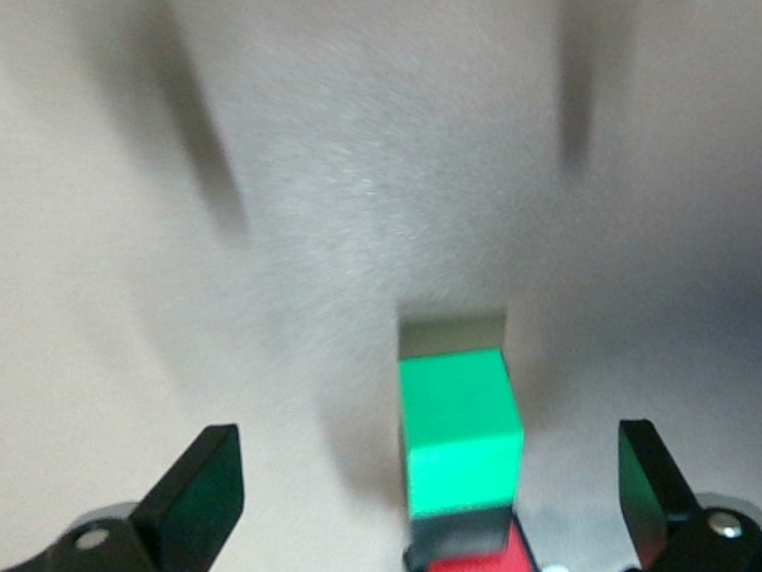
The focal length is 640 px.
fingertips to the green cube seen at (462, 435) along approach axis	28 mm
